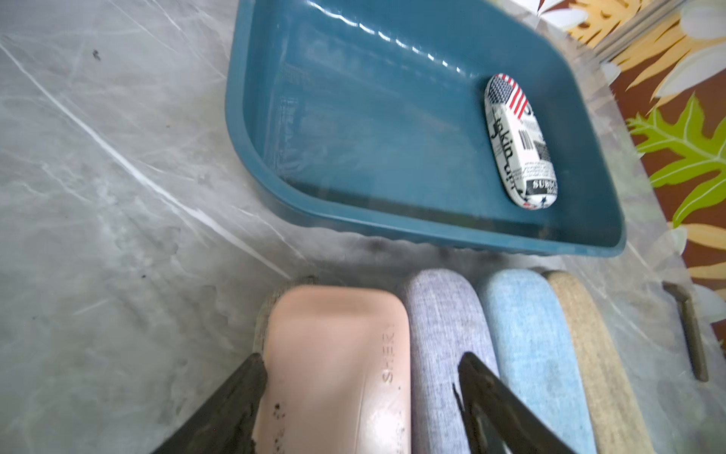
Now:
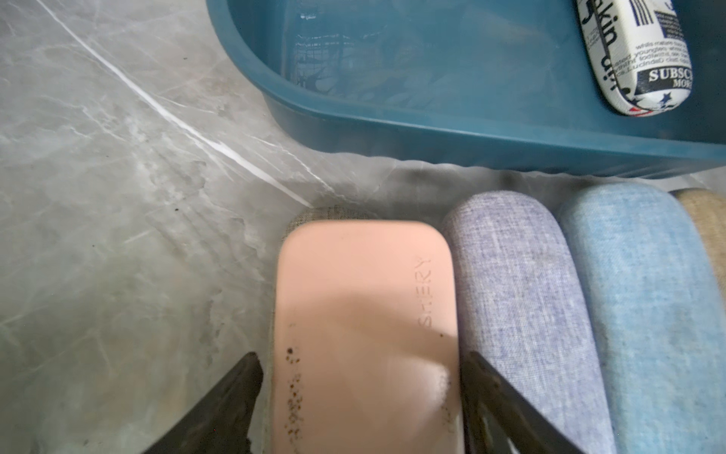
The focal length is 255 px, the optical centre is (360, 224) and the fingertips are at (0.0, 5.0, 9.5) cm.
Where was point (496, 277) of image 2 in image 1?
[437, 340]
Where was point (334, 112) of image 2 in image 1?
[324, 214]
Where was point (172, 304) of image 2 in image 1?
[127, 381]
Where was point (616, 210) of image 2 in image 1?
[513, 289]
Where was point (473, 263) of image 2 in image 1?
[421, 329]
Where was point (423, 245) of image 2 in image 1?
[389, 312]
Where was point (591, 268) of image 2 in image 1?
[498, 333]
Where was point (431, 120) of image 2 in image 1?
[396, 221]
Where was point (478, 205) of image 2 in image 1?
[424, 280]
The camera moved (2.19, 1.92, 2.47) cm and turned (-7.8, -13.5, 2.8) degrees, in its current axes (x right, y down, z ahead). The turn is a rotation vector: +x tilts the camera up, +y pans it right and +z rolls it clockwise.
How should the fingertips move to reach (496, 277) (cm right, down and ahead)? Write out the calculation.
Match in image 1: (437, 340)
Lens distortion: small, but non-square pixels can throw off triangulation
Depth by eye: about 10.3 cm
Right of the camera = (x - centre x) * depth / focal length = (496 - 360) * 10.3 / 255 = 5.5 cm
Down from the camera = (y - centre y) * depth / focal length = (277 - 224) * 10.3 / 255 = 2.1 cm
Offset = (right, down, depth) - fingertips = (5.5, 2.1, 10.3) - (0.0, 5.0, 9.5) = (5.5, -2.9, 0.8) cm
Would closing now pinch that exact spot? no
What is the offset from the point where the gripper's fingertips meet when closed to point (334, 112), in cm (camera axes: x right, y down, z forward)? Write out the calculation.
Match in image 1: (324, 214)
Lens distortion: small, but non-square pixels can throw off triangulation
Depth by eye: about 9.8 cm
Right of the camera: about -1.0 cm
Down from the camera: about -4.0 cm
Offset = (right, down, depth) - fingertips = (-1.0, -4.0, 9.8) - (0.0, 5.0, 9.5) = (-1.0, -9.0, 0.3) cm
Would closing now pinch that exact spot? no
